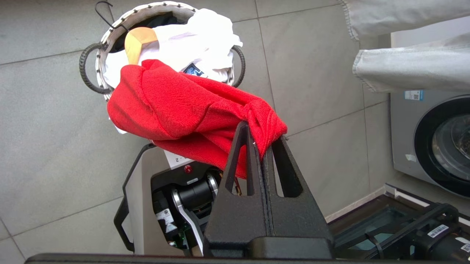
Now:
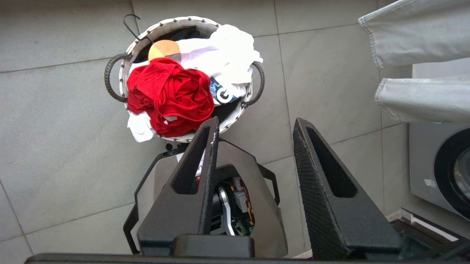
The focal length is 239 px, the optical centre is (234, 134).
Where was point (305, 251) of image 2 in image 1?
hidden
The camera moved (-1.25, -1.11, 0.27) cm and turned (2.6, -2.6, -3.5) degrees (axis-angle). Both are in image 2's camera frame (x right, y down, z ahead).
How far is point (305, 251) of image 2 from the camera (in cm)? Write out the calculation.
Match in image 1: hidden, so can't triangulate
Estimated depth ≈ 146.6 cm
